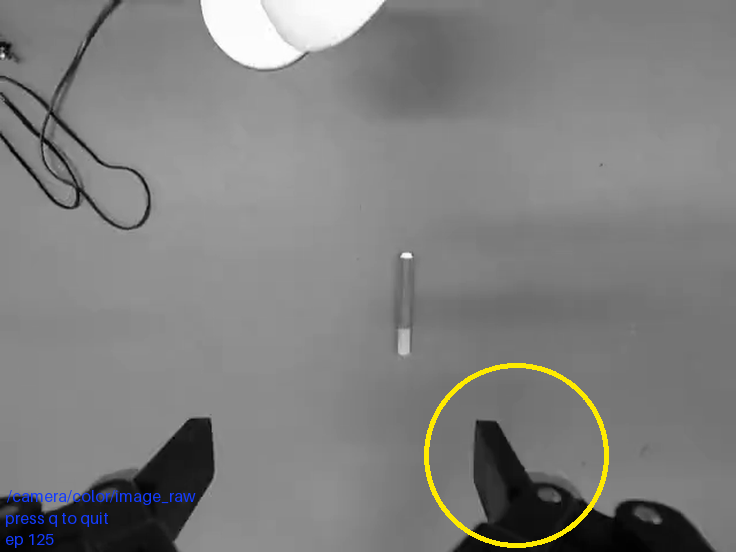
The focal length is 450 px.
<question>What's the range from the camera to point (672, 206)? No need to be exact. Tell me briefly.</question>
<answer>Its depth is about 55cm.</answer>
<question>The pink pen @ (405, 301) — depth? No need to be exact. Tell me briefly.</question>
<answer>Depth: 57cm.</answer>
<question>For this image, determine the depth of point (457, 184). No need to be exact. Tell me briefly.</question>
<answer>Looks like 55cm.</answer>
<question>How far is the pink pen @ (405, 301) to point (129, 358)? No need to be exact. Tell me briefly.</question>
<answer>Close to 38cm.</answer>
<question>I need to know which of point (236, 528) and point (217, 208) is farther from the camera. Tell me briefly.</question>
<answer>That would be point (236, 528).</answer>
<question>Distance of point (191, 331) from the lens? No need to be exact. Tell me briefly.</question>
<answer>59cm, roughly.</answer>
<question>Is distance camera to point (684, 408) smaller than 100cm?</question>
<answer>yes</answer>
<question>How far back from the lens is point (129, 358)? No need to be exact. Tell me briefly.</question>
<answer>It's roughly 59cm from the lens.</answer>
